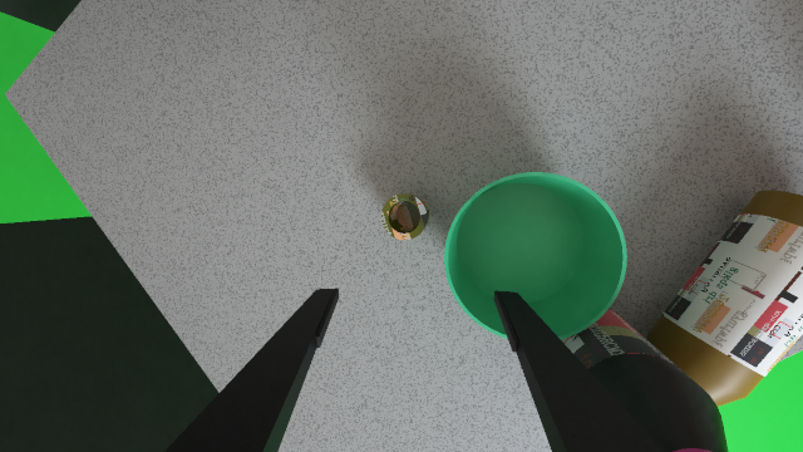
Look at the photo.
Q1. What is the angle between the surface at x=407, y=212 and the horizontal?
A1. 0 degrees

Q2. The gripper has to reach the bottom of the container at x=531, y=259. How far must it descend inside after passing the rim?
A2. 2.0 inches

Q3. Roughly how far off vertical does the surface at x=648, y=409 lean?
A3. 27 degrees

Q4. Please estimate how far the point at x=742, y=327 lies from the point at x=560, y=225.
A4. 4.0 inches

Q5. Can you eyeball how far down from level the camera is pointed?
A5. 78 degrees

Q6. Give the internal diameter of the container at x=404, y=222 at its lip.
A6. 0.9 inches

